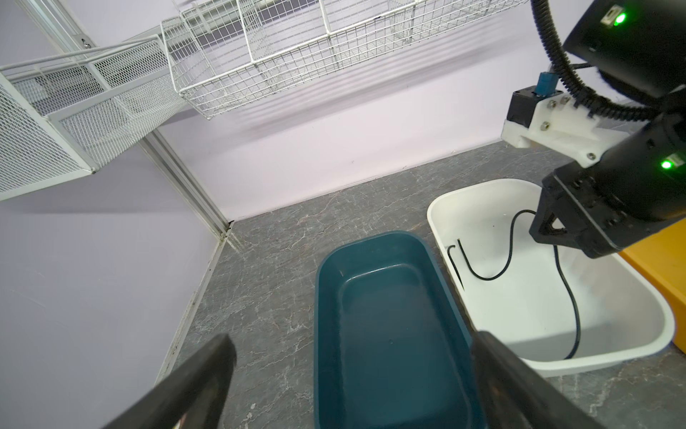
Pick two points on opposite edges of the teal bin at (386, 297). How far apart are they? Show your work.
Real span ≈ 17.0 cm
Edge pixels: (314, 329), (468, 329)
Span in pixels = 468 - 314 = 154 px
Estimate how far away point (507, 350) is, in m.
0.082
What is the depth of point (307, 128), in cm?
55.7
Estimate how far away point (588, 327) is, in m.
0.268
